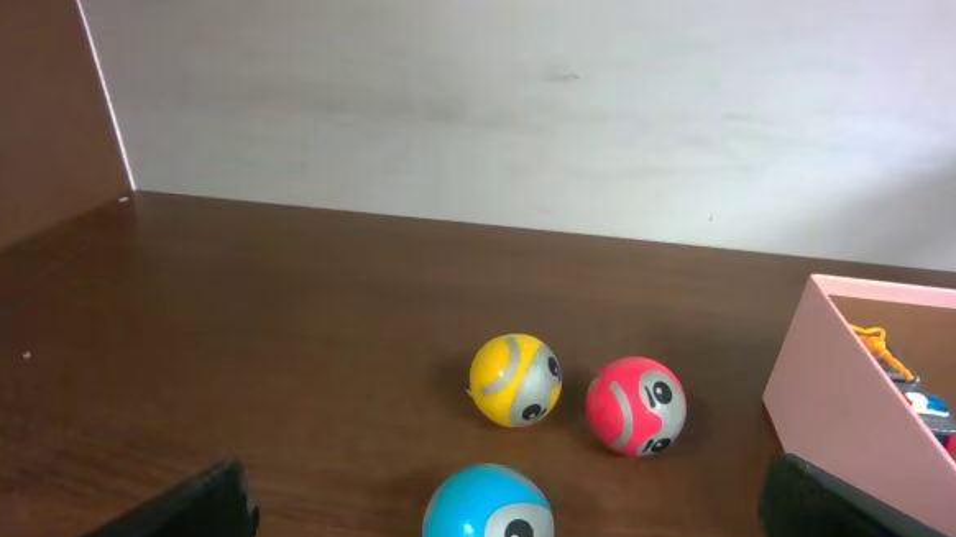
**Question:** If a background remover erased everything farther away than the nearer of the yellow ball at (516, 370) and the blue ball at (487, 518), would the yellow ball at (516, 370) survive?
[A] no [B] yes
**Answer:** A

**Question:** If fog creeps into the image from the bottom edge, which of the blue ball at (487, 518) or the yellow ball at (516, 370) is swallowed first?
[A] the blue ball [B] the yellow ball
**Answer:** A

